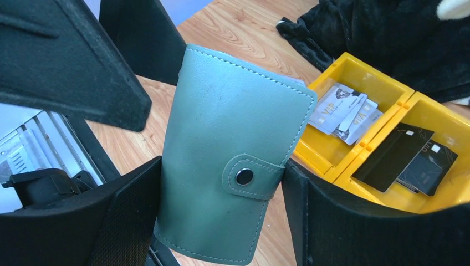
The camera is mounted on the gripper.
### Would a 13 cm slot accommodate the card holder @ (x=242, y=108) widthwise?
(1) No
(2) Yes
(2)

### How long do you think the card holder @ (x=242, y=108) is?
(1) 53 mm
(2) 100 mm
(2)

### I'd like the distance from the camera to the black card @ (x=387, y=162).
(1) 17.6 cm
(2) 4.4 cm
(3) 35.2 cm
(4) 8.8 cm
(3)

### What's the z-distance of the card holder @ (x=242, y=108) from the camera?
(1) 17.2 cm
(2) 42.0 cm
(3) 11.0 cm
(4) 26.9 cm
(3)

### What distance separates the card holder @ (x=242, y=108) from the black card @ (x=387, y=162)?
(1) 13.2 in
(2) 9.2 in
(1)

